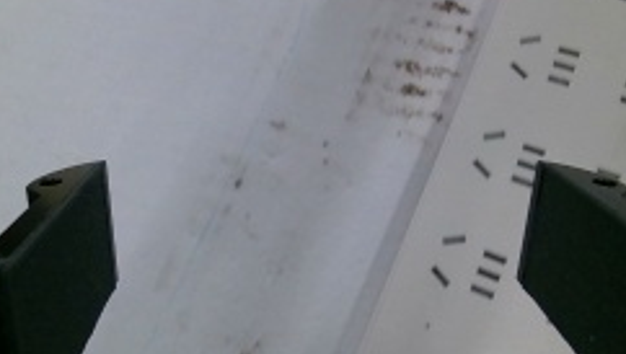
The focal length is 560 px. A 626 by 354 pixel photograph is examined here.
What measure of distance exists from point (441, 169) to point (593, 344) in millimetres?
122

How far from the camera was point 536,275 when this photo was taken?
11.1 centimetres

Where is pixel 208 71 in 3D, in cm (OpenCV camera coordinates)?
(-5.1, -5.1, 26.8)

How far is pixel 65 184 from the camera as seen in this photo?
93 millimetres

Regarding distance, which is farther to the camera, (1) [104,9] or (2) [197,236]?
(1) [104,9]

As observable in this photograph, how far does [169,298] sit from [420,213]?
11.0 centimetres

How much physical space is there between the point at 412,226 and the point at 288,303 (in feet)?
0.201

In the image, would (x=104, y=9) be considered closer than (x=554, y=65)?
No

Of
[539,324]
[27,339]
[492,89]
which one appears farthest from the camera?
[492,89]

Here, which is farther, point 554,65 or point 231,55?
point 231,55

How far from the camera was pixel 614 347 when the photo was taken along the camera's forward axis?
8.6 cm

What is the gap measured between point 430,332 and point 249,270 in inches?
3.14

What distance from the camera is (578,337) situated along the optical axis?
9.5cm

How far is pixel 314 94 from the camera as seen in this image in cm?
25.7

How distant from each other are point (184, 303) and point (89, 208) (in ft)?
0.478

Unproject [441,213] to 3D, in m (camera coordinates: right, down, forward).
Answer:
(0.045, 0.013, 0.204)

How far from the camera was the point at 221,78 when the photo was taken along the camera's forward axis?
265 mm

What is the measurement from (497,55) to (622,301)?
153mm

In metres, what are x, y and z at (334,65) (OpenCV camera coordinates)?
(0.010, -0.051, 0.261)

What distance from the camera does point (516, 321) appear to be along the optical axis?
0.189 metres

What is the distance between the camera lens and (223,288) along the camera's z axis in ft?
0.761

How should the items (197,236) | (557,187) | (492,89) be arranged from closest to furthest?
(557,187), (492,89), (197,236)

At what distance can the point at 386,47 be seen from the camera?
261mm
